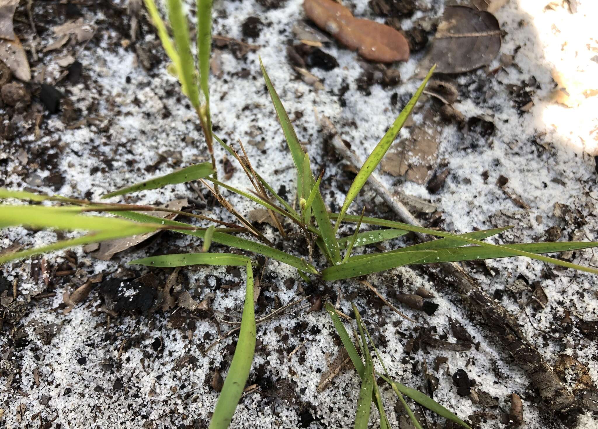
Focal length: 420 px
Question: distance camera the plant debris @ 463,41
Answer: 19.0 centimeters

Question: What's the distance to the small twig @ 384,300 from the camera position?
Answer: 15.1 centimeters

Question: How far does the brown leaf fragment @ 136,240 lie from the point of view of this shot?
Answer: 15.5 centimeters

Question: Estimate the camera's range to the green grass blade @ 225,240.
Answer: 14.4 centimeters

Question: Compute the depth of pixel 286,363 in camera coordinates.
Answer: 14.4 centimeters

